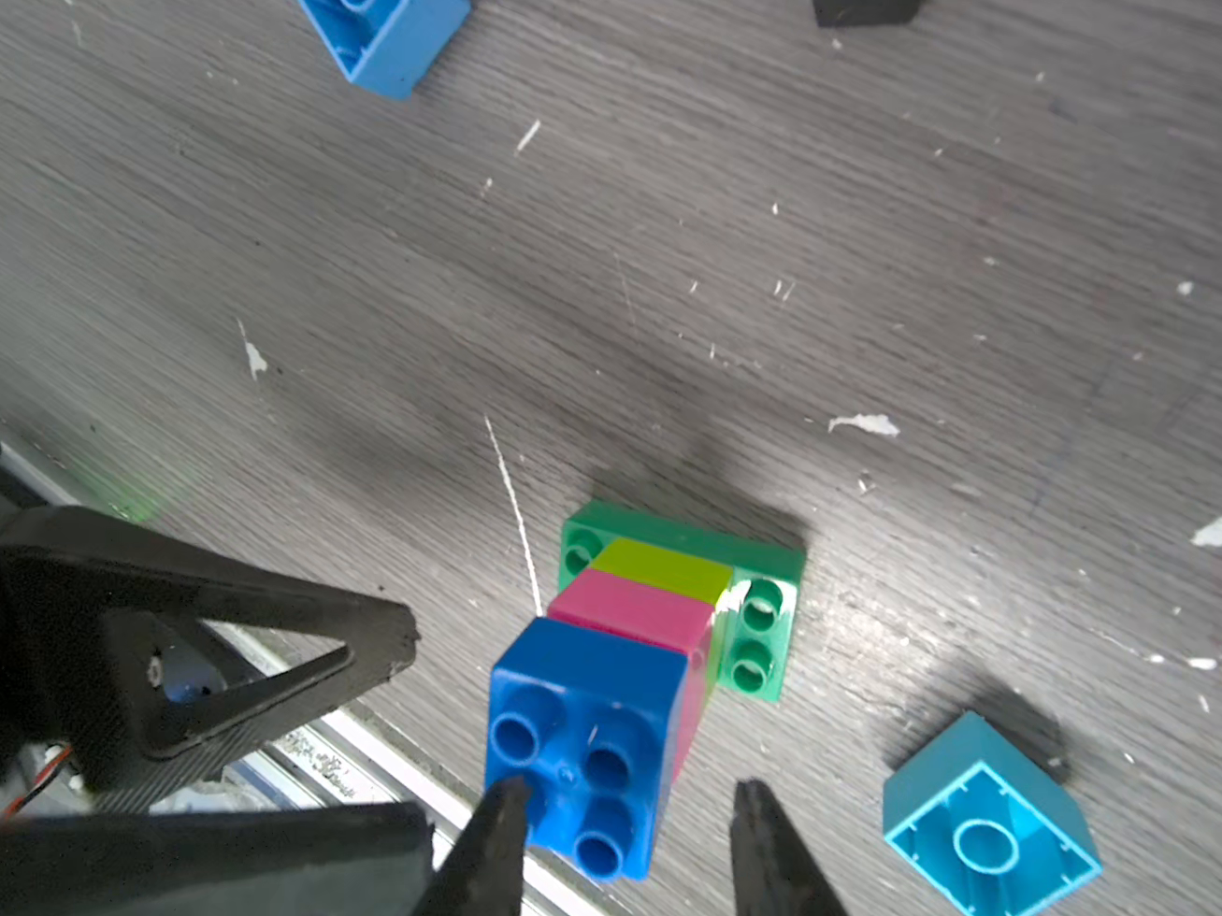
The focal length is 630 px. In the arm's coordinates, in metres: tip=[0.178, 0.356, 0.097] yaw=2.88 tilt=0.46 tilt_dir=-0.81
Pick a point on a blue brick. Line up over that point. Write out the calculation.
Blue brick: at (586, 726)
Where the gripper would land: (684, 734)
Gap right in the picture: about -0.016 m
Gap up in the picture: about 0.002 m
Picture right, in the arm's axes = (cos(yaw), sin(yaw)) = (cos(2.88), sin(2.88)) = (-0.966, 0.259)
Picture up, in the arm's axes = (-sin(yaw), cos(yaw)) = (-0.259, -0.966)
Move = gap right * picture right + gap up * picture up = -0.016 * (-0.966, 0.259) + 0.002 * (-0.259, -0.966) = (0.015, -0.006) m
New position = tip + move = (0.178, 0.356) + (0.015, -0.006) = (0.193, 0.350) m
Length of the move = sqrt(0.015^2 + (-0.006)^2) = 0.016 m
Lined up before the move (within 0.02 m)? 0.016 < 0.02, so yes
